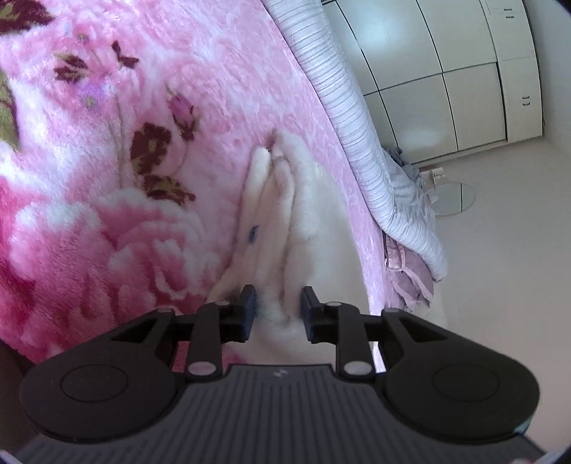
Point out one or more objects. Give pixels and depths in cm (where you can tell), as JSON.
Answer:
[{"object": "grey striped duvet", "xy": [357, 118], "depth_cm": 77.2}, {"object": "white fluffy garment", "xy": [286, 221]}, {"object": "pink floral blanket", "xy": [107, 161], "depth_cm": 12.3}]

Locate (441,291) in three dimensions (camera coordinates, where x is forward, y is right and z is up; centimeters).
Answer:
(134.3, 95.5, -35.4)

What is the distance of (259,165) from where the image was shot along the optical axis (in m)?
0.28

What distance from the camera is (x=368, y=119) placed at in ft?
3.04

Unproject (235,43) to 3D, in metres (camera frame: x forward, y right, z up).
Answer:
(0.342, -0.069, 0.294)

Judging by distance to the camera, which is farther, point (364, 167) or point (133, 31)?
point (364, 167)

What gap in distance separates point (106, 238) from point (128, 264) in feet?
0.06

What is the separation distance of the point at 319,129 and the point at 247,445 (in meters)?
0.69

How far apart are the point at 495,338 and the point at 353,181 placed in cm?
134.1

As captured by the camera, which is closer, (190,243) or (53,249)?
(53,249)

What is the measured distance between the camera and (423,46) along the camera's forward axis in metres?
1.48

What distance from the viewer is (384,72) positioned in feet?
5.65

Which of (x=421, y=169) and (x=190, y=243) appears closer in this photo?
(x=190, y=243)

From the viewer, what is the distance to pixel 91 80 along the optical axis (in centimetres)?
11.4

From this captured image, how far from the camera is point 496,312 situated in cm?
120.6

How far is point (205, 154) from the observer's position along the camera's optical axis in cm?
21.5

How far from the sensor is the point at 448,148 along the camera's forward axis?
6.884 feet

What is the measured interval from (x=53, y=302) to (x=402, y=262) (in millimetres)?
1217
